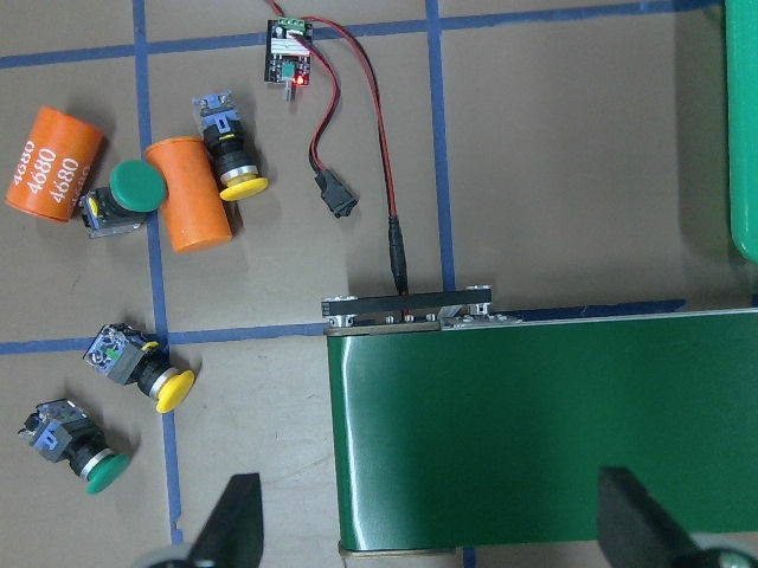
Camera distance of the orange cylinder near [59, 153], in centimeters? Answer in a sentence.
The orange cylinder near [59, 153] sits 41.4 cm from the camera.

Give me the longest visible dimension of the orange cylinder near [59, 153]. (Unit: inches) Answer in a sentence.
The longest measurement of the orange cylinder near [59, 153] is around 3.1 in.

